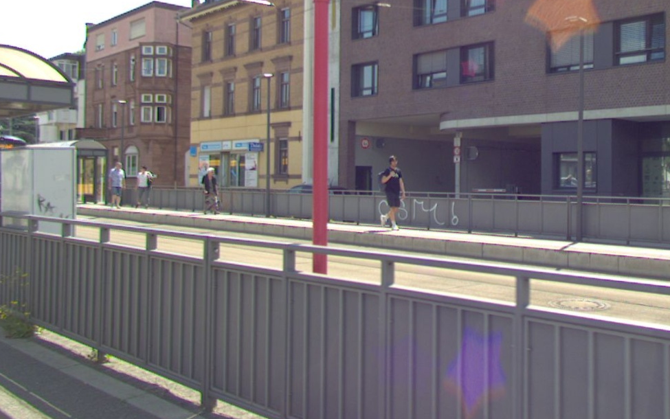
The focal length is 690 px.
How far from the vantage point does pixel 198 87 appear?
48.3 meters

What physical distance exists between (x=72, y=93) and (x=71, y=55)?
60.2 m

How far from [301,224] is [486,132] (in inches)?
699

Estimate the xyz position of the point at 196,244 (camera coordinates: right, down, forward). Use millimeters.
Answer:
(-3176, 762, 16871)

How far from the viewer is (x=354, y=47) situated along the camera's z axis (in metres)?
34.8

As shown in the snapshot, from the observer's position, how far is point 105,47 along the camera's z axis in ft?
199

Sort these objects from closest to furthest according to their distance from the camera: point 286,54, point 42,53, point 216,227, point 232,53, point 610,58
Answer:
point 42,53 < point 216,227 < point 610,58 < point 286,54 < point 232,53

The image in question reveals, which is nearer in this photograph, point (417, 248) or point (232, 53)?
point (417, 248)

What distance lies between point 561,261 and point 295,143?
2846cm

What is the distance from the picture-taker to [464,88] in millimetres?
28979

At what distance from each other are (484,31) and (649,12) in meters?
7.48

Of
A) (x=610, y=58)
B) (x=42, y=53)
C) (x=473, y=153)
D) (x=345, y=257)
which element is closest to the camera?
(x=42, y=53)

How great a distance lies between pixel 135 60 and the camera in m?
55.9

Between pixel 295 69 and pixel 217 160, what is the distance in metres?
13.2

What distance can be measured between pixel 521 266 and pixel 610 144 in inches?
550

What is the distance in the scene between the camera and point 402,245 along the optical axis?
15.2 m

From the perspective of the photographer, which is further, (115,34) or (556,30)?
(115,34)

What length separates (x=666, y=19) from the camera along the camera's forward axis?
2164 cm

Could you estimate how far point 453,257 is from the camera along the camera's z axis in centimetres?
1357

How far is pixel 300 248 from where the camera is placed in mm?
15817

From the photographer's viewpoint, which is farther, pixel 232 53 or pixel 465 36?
pixel 232 53

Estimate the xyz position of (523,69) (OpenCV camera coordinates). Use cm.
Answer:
(756, -542, 2647)

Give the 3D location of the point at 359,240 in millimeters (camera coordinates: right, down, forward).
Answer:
(610, 710, 16384)
